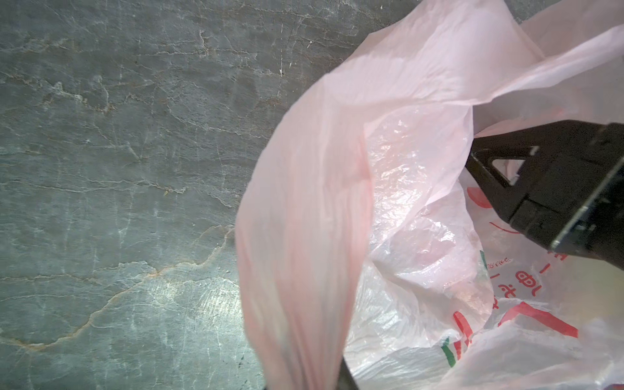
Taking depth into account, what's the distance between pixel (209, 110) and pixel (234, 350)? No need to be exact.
approximately 0.20 m

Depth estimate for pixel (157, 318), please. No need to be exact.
approximately 0.18 m

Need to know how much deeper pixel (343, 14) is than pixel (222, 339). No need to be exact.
approximately 0.05 m

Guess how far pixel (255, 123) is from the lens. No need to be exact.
approximately 0.21 m

